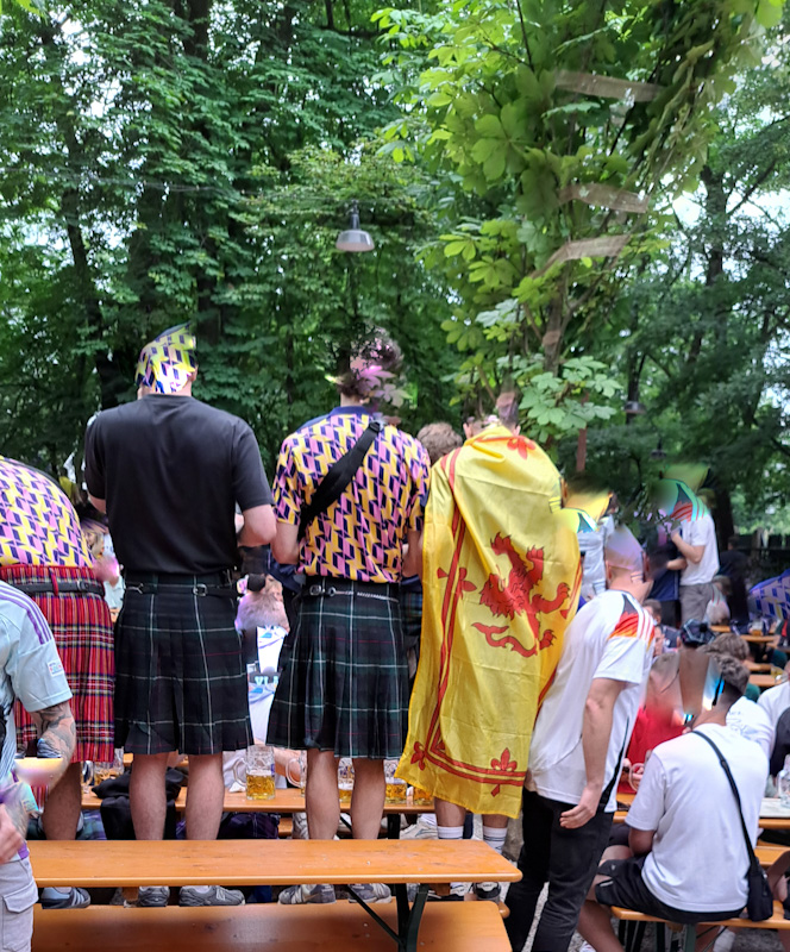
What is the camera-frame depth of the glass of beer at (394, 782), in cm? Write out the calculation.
Edges: (395, 760), (396, 804)
Real size parallel to the image plane ≈ 18.1 cm
Size in pixels = √((396 - 395)² + (804 - 760)²) = 44 px
Focal length ≈ 1030 px
Depth = focal length × real size / size in pixels = 1030 × 18.1 / 44 = 423.7 cm
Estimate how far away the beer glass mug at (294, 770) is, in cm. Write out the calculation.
Edges: (303, 751), (301, 794)
Real size parallel to the image plane ≈ 18.4 cm
Size in pixels = √((303 - 301)² + (794 - 751)²) = 43 px
Depth = focal length × real size / size in pixels = 1030 × 18.4 / 43 = 440.7 cm
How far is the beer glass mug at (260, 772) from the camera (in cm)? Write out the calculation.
Edges: (260, 745), (260, 799)
Real size parallel to the image plane ≈ 21.0 cm
Size in pixels = 799 - 745 = 54 px
Depth = focal length × real size / size in pixels = 1030 × 21.0 / 54 = 400.6 cm
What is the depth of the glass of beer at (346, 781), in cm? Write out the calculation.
Edges: (346, 758), (346, 811)
Real size parallel to the image plane ≈ 22.1 cm
Size in pixels = 811 - 758 = 53 px
Depth = focal length × real size / size in pixels = 1030 × 22.1 / 53 = 429.5 cm
